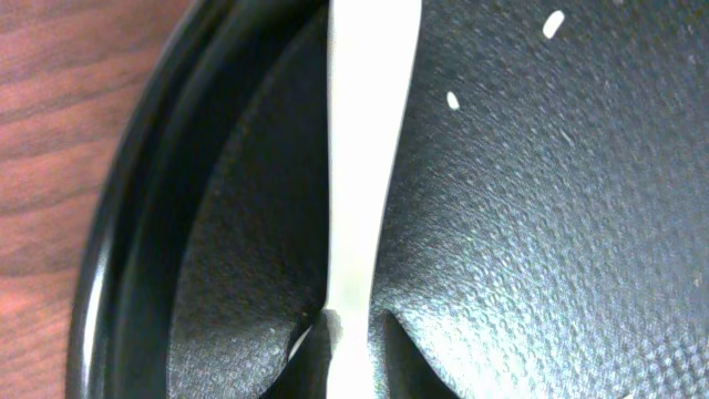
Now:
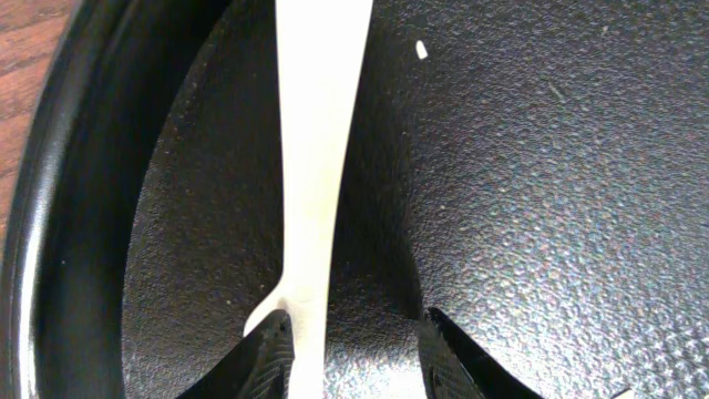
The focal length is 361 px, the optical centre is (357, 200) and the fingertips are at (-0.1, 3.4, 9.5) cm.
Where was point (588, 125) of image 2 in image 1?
[593, 165]
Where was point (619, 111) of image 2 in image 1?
[618, 153]
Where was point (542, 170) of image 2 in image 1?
[554, 204]
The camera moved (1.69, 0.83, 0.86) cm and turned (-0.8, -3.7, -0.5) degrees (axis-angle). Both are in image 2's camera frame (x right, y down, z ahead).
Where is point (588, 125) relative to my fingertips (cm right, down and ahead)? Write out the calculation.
Match in image 1: (593, 165)
Lens distortion: small
Corrected for the turn = (593, 165) rotated by (0.8, 3.7, 0.5) degrees = (629, 160)
Parallax in x = 629 - 588 = 41 px
Pixels from centre = 629 - 357 = 272 px
Depth = (focal length × move right - pixels from centre × move ahead) / parallax = (361 × 1.69 - 272 × 0.86) / 41 = (610.09 - 233.92) / 41 = 376.17 / 41 = 9.2 cm
Right of the camera = (x - centre x) × depth / focal length = (588 - 357) × 9.2 / 361 = 5.9 cm
Down from the camera = (y - centre y) × depth / focal length = (125 - 200) × 9.2 / 361 = -1.9 cm
Offset = (right, down, depth) - fingertips = (5.9, -1.9, 9.2) - (-0.1, 3.4, 9.5) = (6.0, -5.3, -0.3) cm
Would the fingertips close on that exact spot? no
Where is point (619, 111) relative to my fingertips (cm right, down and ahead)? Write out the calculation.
Match in image 1: (618, 153)
Lens distortion: small
Corrected for the turn = (618, 153) rotated by (0.8, 3.7, 0.5) degrees = (656, 148)
Parallax in x = 656 - 619 = 37 px
Pixels from centre = 656 - 357 = 299 px
Depth = (focal length × move right - pixels from centre × move ahead) / parallax = (361 × 1.69 - 299 × 0.86) / 37 = (610.09 - 257.14) / 37 = 352.95 / 37 = 9.5 cm
Right of the camera = (x - centre x) × depth / focal length = (619 - 357) × 9.5 / 361 = 6.9 cm
Down from the camera = (y - centre y) × depth / focal length = (111 - 200) × 9.5 / 361 = -2.3 cm
Offset = (right, down, depth) - fingertips = (6.9, -2.3, 9.5) - (-0.1, 3.4, 9.5) = (7.0, -5.7, 0.0) cm
Would the fingertips close on that exact spot? no
